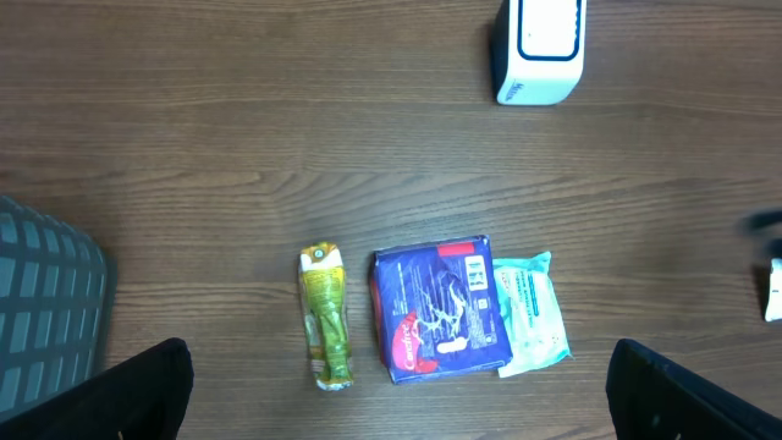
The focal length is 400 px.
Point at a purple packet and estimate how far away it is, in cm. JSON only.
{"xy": [438, 319], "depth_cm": 37.7}
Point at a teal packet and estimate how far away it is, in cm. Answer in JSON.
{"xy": [530, 312], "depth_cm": 41.5}
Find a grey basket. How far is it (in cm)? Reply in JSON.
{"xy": [58, 274], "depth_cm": 31.2}
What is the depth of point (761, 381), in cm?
45.8
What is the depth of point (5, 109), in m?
0.433
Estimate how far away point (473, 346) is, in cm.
37.8
